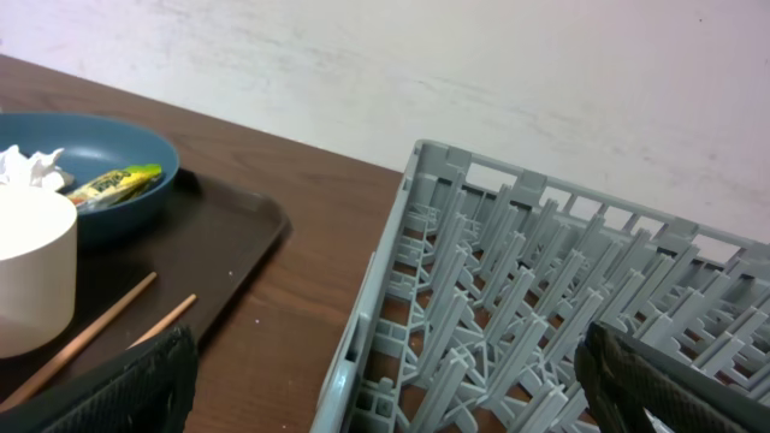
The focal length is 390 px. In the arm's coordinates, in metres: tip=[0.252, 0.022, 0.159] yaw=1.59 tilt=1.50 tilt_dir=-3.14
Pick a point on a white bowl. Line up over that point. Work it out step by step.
White bowl: at (39, 214)
Spot straight below the gripper: below the picture
Offset right in the picture ≈ -0.187 m
Offset up in the picture ≈ 0.129 m
Picture right, in the arm's axes = (cos(yaw), sin(yaw)) = (cos(1.59), sin(1.59)) = (-0.019, 1.000)
Picture up, in the arm's axes = (-sin(yaw), cos(yaw)) = (-1.000, -0.019)
Move = offset right × picture right + offset up × picture up = -0.187 × (-0.019, 1.000) + 0.129 × (-1.000, -0.019) = (-0.125, -0.189) m
New position = tip + move = (0.252, 0.022) + (-0.125, -0.189) = (0.127, -0.167) m
Distance to move = √((-0.125)² + (-0.189)²) = 0.227 m
Lined up before the move (within 0.02 m)? 0.227 ≥ 0.02, so no
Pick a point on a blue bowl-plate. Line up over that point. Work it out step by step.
Blue bowl-plate: at (108, 144)
Spot straight below the gripper: below the picture
Offset right in the picture ≈ -0.273 m
Offset up in the picture ≈ 0.330 m
Picture right, in the arm's axes = (cos(yaw), sin(yaw)) = (cos(1.59), sin(1.59)) = (-0.019, 1.000)
Picture up, in the arm's axes = (-sin(yaw), cos(yaw)) = (-1.000, -0.019)
Move = offset right × picture right + offset up × picture up = -0.273 × (-0.019, 1.000) + 0.330 × (-1.000, -0.019) = (-0.325, -0.279) m
New position = tip + move = (0.252, 0.022) + (-0.325, -0.279) = (-0.073, -0.257) m
Distance to move = √((-0.325)² + (-0.279)²) = 0.428 m
Lined up before the move (within 0.02 m)? 0.428 ≥ 0.02, so no
